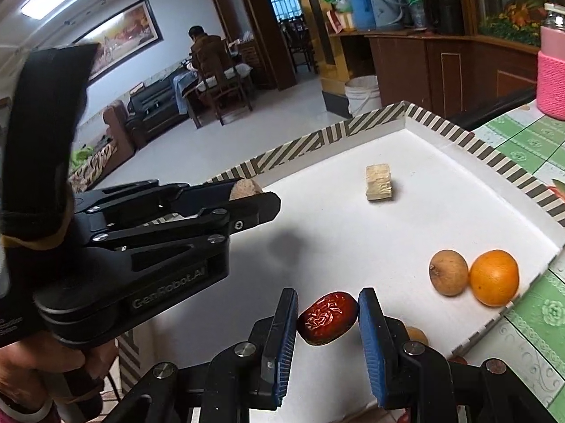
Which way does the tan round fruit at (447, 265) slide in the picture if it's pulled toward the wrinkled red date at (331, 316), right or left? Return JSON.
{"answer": "left"}

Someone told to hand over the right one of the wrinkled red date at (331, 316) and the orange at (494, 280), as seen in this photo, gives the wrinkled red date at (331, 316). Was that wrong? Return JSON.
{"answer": "yes"}

